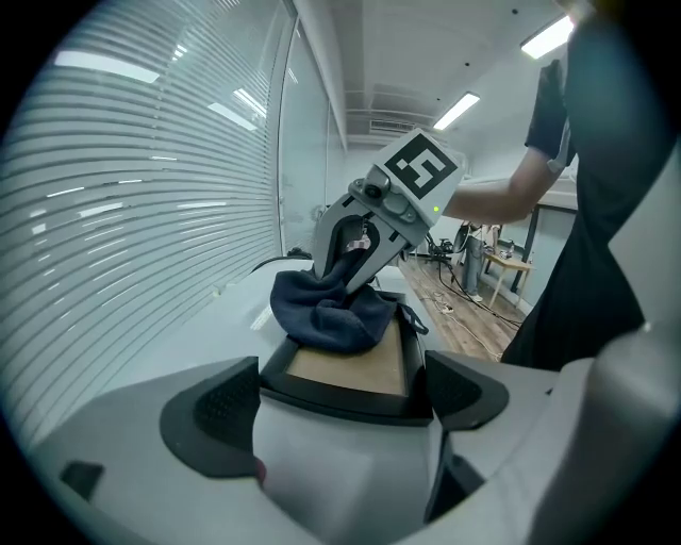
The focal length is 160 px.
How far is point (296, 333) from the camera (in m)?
0.132
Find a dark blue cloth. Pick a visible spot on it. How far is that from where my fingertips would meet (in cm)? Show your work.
Where the fingertips would meet: at (352, 346), depth ≈ 11.0 cm
Dark blue cloth: at (332, 328), depth ≈ 13.2 cm
Forward = object depth - fingertip depth = 13.2 - 11.0 = 2.2 cm
Right of the fingertips ≈ -1.6 cm
Down from the fingertips ≈ -0.6 cm
Distance = sqrt(forward^2 + right^2 + down^2) = sqrt(2.2^2 + (-1.6)^2 + (-0.6)^2) = 2.8 cm
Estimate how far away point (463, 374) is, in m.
0.050
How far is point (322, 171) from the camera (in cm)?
127.1
